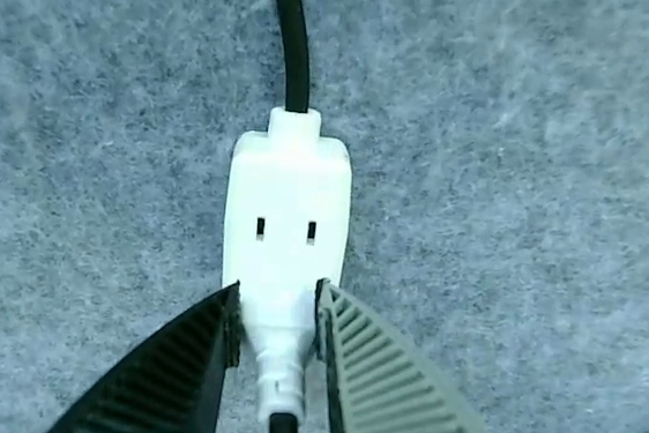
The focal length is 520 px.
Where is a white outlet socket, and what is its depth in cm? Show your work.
Position in the image: (289, 198)
Opposite edges: (276, 410), (293, 113)
Apparent span = √((293 − 276)² + (410 − 113)²) = 297 px
Physical span ≈ 6.5 cm
Distance = focal length × physical span / apparent span = 520 × 6.5 / 297 = 11.4 cm
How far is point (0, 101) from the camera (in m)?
0.121
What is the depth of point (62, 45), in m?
0.114
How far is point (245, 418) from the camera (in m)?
0.178
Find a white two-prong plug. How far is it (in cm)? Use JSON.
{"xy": [280, 355], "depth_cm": 12.3}
